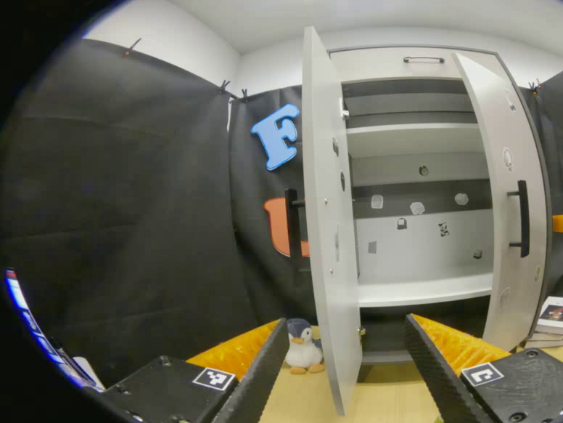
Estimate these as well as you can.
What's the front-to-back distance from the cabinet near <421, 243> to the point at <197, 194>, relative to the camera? 298 millimetres
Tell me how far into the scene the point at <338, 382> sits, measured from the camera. 240 millimetres
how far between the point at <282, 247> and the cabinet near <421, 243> 607 millimetres
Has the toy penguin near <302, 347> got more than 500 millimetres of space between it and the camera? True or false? True
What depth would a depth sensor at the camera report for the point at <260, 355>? 98 millimetres
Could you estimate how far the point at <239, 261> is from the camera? 1101 millimetres
